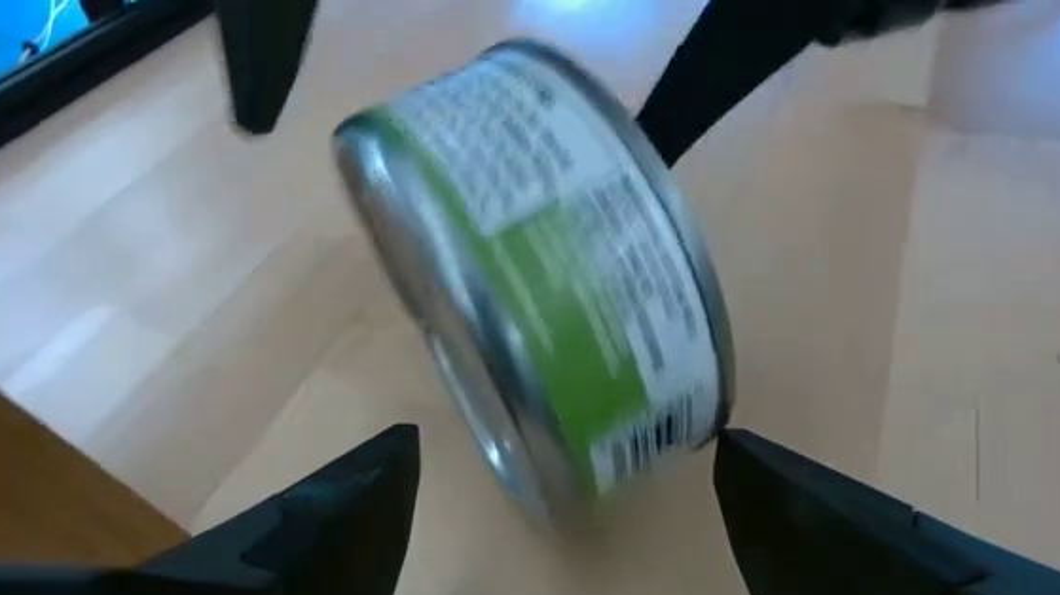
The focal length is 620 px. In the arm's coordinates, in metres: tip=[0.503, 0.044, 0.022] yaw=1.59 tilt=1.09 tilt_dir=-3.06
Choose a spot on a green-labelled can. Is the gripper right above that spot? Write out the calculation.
Green-labelled can: at (550, 324)
Where the gripper would land: (556, 453)
Gap right in the picture ≈ 0.001 m
Gap up in the picture ≈ -0.002 m
Picture right, in the arm's axes = (cos(yaw), sin(yaw)) = (cos(1.59), sin(1.59)) = (-0.019, 1.000)
Picture up, in the arm's axes = (-sin(yaw), cos(yaw)) = (-1.000, -0.019)
Move = gap right · picture right + gap up · picture up = 0.001 · (-0.019, 1.000) + (-0.002) · (-1.000, -0.019) = (0.002, 0.001) m
Target = tip + move = (0.503, 0.044) + (0.002, 0.001) = (0.505, 0.045) m
Length of the move = √(0.002² + 0.001²) = 0.002 m
Lined up (within 0.02 m)? 0.002 < 0.02, so yes
